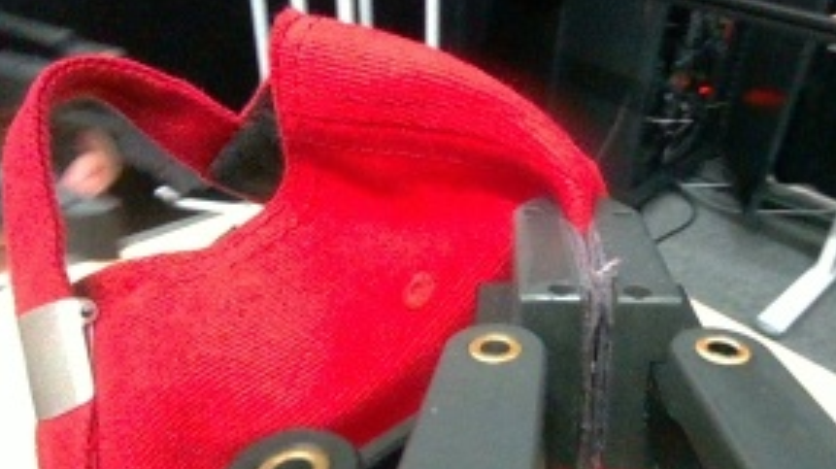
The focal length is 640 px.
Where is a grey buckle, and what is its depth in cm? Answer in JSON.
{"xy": [56, 356], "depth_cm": 9.7}
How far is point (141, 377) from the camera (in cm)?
10.0
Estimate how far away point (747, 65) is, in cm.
203.3
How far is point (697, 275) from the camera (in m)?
1.795
